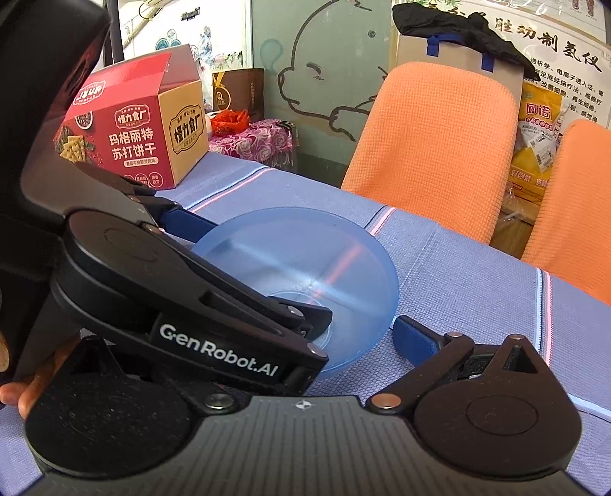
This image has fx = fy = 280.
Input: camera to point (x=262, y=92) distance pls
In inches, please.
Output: Around 57.3 inches.
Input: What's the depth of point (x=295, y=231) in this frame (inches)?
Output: Maybe 6.3 inches.
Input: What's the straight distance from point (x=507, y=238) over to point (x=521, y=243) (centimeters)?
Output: About 5.0 centimeters, straight-line.
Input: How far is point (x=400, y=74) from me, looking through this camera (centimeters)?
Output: Looks like 57.9 centimeters.
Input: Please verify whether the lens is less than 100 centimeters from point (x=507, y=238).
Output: Yep
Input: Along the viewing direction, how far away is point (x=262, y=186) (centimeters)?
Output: Its depth is about 30.8 centimeters.
